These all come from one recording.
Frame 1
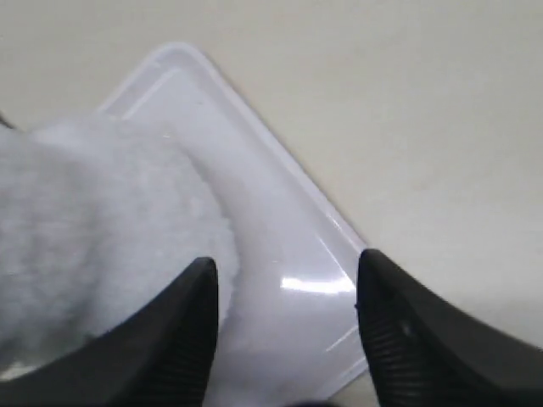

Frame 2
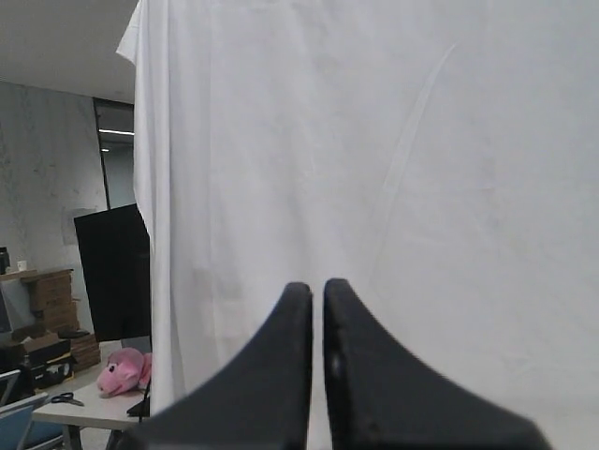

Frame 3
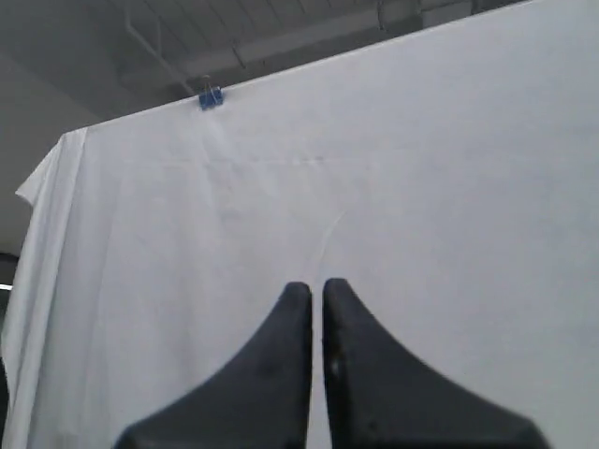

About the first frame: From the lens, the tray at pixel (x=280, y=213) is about 27.8 cm away.
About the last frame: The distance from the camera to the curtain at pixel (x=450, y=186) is 42.0 cm.
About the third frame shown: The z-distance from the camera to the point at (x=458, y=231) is 40.3 cm.
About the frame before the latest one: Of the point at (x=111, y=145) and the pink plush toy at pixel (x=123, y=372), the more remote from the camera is the point at (x=111, y=145).
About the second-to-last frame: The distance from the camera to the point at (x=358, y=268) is 80.1 cm.
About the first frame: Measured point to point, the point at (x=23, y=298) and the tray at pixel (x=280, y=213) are 16.3 cm apart.
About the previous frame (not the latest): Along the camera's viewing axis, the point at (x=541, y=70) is 65.8 cm out.
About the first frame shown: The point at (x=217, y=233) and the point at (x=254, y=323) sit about 7.3 cm from each other.
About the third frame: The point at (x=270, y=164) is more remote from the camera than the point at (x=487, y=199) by 11.8 cm.
